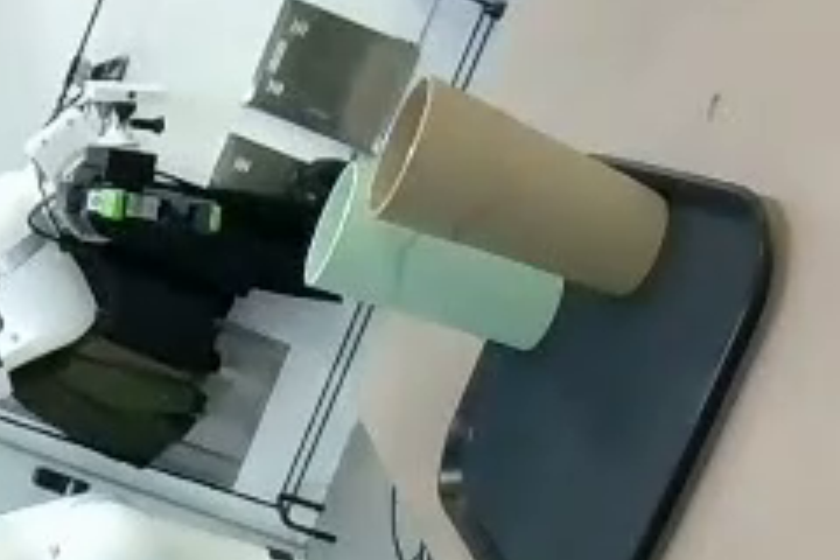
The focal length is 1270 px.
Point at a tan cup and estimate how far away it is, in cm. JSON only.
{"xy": [463, 173], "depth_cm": 65.4}
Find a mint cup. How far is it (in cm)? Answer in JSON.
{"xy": [463, 288], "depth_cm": 80.4}
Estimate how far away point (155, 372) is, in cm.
422.1
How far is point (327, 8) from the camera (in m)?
4.36
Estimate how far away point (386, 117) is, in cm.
445.0
